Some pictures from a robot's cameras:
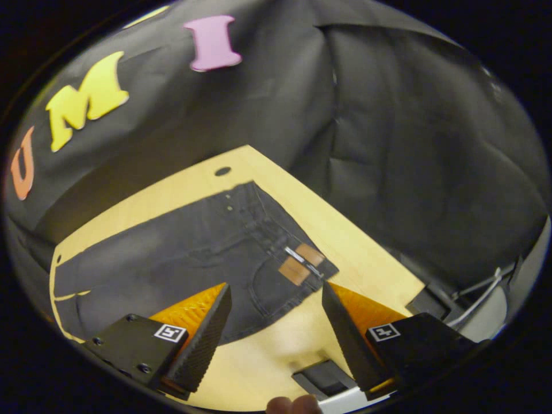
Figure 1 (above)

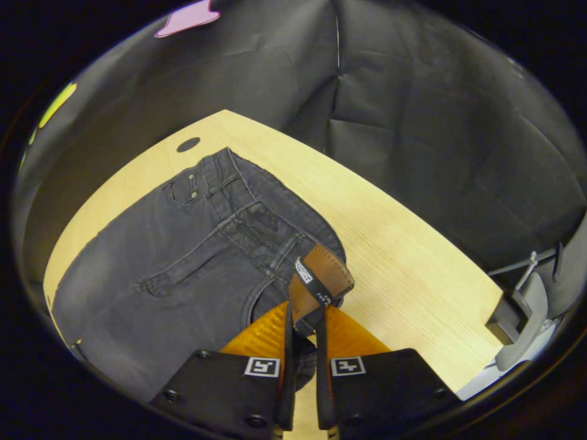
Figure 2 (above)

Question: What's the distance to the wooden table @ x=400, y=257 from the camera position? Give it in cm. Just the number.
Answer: 15.4

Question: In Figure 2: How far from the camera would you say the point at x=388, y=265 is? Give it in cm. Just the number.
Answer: 15.1

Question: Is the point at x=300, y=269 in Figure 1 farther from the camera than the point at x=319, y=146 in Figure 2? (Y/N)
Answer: N

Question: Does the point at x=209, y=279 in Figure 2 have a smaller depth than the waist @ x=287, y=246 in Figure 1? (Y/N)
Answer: Y

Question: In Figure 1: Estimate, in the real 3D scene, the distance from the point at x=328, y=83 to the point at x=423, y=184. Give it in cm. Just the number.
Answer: 61.6

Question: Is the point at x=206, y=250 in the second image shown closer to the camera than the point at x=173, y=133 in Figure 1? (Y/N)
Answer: Y

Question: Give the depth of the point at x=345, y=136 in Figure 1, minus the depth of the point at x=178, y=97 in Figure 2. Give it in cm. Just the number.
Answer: 38.2

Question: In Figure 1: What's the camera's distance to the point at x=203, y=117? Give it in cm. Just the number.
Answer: 50.3

